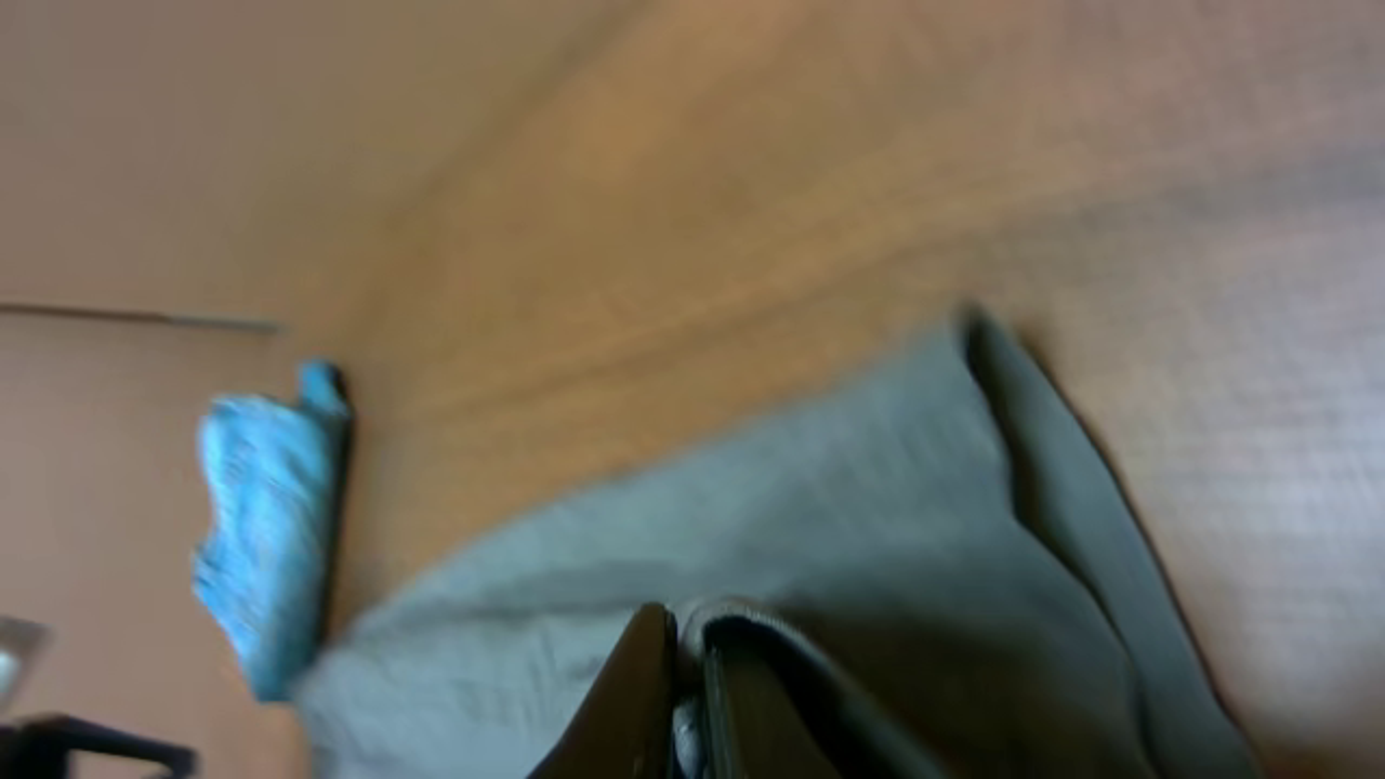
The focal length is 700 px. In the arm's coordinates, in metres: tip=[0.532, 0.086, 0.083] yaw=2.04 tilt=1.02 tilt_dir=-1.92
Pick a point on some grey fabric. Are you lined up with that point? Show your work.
Grey fabric: pixel (905, 509)
Going straight down, the gripper lands at: (989, 614)
Gap right in the image ~ -0.020 m
Gap up in the image ~ 0.024 m
Image right, in the arm's axes = (cos(yaw), sin(yaw)) = (cos(2.04), sin(2.04)) = (-0.452, 0.892)
Image up, in the arm's axes = (-sin(yaw), cos(yaw)) = (-0.892, -0.452)
Move = gap right * image right + gap up * image up = -0.020 * (-0.452, 0.892) + 0.024 * (-0.892, -0.452) = (-0.012, -0.029) m
Goal = tip + move = (0.532, 0.086) + (-0.012, -0.029) = (0.520, 0.057) m
Distance to move = sqrt((-0.012)**2 + (-0.029)**2) = 0.031 m
Lined up (within 0.02 m)? 0.031 >= 0.02, so no
